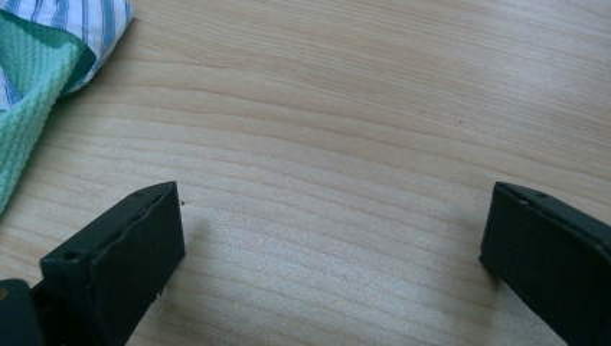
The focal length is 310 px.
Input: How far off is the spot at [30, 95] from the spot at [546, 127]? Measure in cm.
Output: Roughly 18.5 centimetres
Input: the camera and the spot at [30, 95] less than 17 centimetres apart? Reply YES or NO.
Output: YES
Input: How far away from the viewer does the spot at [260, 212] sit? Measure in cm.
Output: Roughly 10.1 centimetres
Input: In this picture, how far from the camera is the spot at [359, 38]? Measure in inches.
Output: Roughly 5.4 inches
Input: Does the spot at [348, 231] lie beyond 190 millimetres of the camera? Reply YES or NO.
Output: NO
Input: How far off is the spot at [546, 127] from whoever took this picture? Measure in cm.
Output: Roughly 11.6 centimetres
